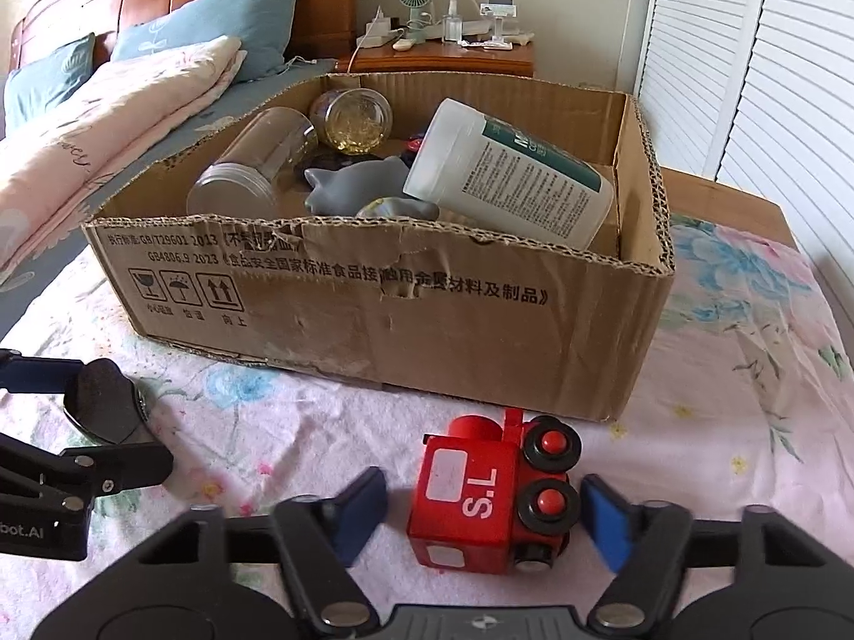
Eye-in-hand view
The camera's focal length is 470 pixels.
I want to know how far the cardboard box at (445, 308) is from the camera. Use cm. The cardboard box at (445, 308) sits about 14.8 centimeters away.
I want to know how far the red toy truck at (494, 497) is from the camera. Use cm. The red toy truck at (494, 497) sits about 13.2 centimeters away.
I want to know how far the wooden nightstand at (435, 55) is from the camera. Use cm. The wooden nightstand at (435, 55) sits about 89.0 centimeters away.
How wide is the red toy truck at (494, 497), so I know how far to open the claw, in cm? About 4.9 centimeters, judging by the image.
